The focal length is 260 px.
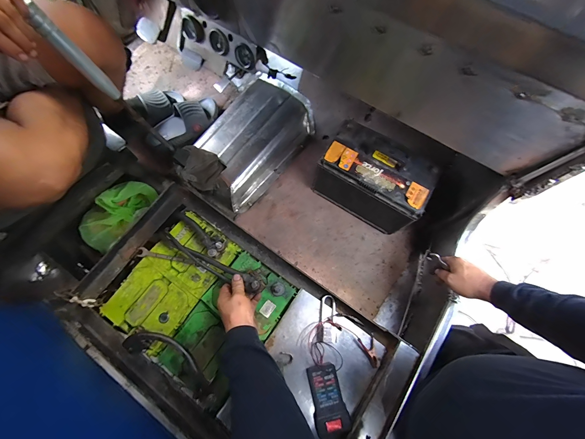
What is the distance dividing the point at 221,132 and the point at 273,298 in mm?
565

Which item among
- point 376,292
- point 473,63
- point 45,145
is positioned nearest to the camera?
point 473,63

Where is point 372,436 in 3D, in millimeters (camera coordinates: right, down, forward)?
(157, 426, 503)

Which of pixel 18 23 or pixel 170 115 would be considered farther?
pixel 170 115

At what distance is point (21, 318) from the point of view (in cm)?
41.4

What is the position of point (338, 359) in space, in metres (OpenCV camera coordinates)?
(0.097, 0.295, 0.540)

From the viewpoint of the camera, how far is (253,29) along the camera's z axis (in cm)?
54.2

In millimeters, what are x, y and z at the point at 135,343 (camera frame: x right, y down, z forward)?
(-316, 248, 513)

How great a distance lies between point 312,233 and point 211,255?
33.4 centimetres

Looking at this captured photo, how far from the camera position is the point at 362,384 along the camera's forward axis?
1.738 ft

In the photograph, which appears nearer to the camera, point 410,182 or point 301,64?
point 301,64

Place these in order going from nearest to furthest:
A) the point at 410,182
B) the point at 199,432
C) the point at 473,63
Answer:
the point at 473,63
the point at 199,432
the point at 410,182

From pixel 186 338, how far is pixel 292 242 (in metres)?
0.39

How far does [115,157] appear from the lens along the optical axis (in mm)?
741

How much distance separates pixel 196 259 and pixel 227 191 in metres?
0.30

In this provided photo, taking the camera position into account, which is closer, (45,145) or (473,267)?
(45,145)

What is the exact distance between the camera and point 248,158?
32.56 inches

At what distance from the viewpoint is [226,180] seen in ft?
2.66

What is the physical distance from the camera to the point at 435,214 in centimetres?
72.3

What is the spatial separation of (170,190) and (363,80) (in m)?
0.50

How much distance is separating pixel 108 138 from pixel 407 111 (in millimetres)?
779

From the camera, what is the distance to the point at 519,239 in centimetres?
125.9

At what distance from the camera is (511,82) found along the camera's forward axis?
0.34 m
